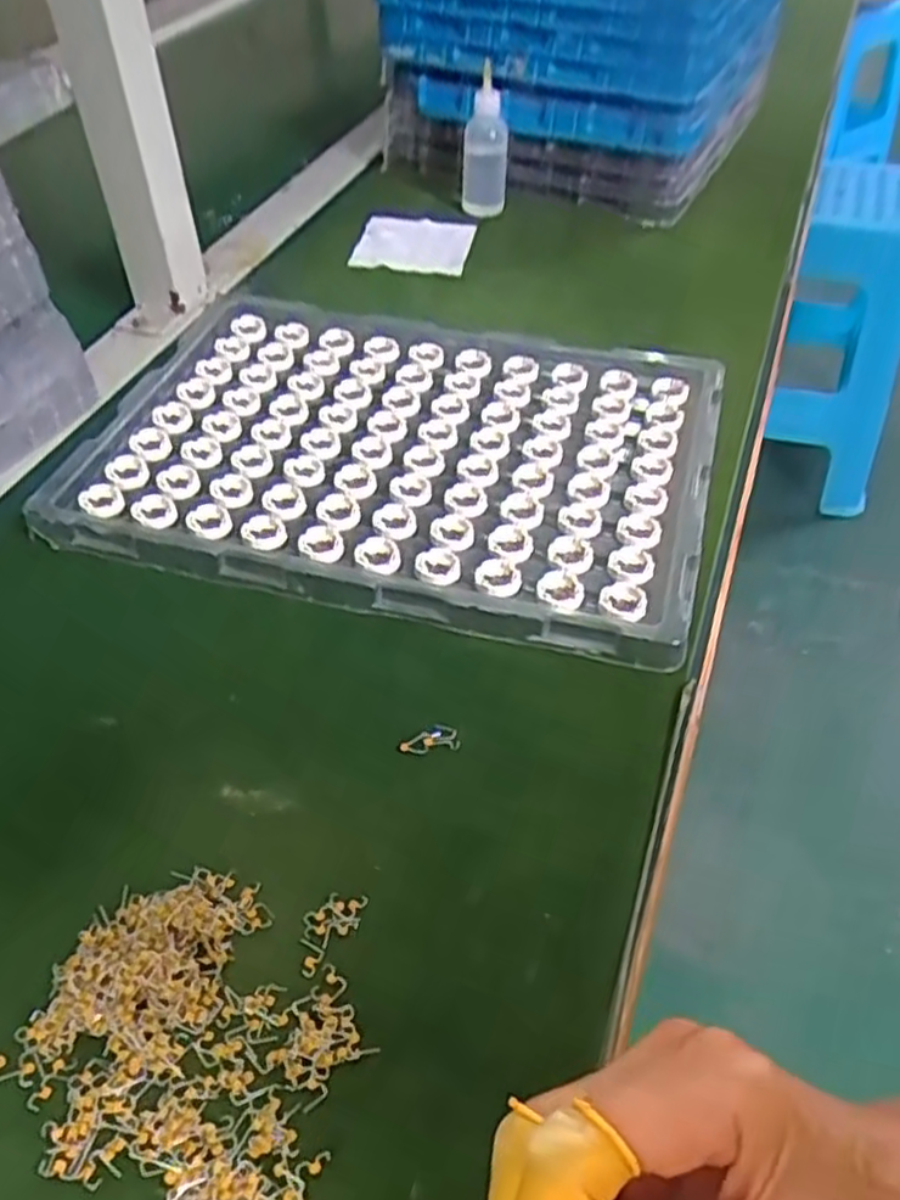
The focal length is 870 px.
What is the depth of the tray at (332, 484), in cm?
50.9
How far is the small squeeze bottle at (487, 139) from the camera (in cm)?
71.8
